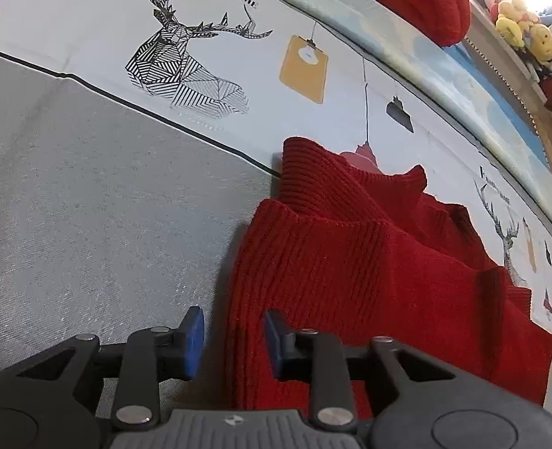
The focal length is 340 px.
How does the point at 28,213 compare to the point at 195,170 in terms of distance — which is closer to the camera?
the point at 28,213

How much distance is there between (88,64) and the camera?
0.834ft

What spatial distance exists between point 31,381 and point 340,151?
35.3cm

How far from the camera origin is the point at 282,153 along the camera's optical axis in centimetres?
32.3

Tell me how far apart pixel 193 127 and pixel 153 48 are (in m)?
0.107

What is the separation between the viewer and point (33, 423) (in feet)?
0.149

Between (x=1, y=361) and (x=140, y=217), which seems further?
(x=140, y=217)

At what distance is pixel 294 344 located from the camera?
0.350ft

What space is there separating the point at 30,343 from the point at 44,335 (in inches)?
0.45

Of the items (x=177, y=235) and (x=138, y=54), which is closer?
(x=177, y=235)

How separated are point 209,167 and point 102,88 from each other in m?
0.120

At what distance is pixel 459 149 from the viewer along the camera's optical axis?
559mm

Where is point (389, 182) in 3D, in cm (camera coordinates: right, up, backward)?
(12.1, 4.5, -35.1)

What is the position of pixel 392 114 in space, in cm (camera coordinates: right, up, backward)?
(17.5, 16.2, -47.2)

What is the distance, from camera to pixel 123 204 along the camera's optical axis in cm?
22.7

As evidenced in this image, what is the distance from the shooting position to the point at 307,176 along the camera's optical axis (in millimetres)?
280

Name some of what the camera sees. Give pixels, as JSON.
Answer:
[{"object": "small red knitted garment", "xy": [361, 257]}]

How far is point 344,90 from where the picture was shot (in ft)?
1.404
